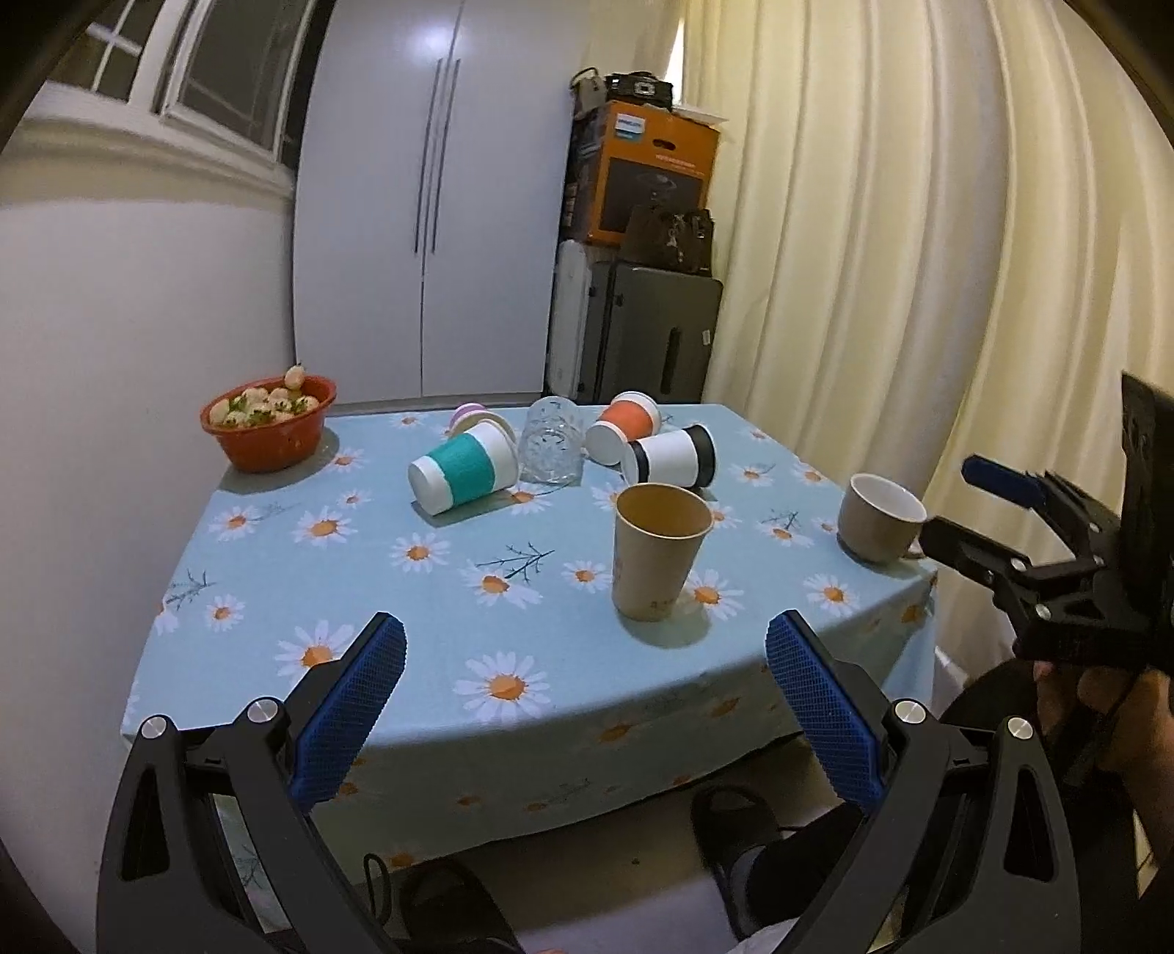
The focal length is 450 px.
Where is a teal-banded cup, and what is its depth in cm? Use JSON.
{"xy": [464, 478], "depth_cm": 40.7}
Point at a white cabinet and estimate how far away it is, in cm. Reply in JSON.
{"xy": [434, 205], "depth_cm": 133.6}
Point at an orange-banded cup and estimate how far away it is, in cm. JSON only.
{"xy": [624, 428], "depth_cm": 53.2}
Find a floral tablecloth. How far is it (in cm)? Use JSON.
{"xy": [412, 601], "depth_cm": 31.9}
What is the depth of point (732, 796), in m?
0.536
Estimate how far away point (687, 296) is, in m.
1.322
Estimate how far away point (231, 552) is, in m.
0.318
